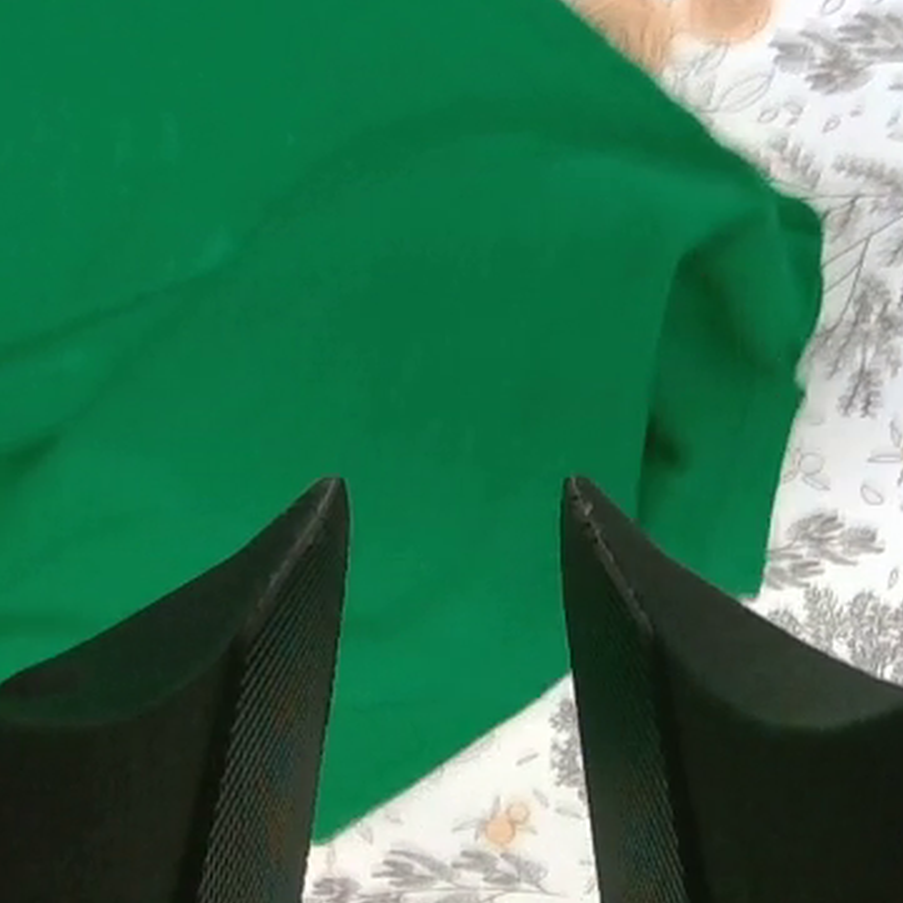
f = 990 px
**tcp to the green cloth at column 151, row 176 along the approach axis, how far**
0.212 metres

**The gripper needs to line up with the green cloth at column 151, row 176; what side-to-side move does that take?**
0.116 metres left

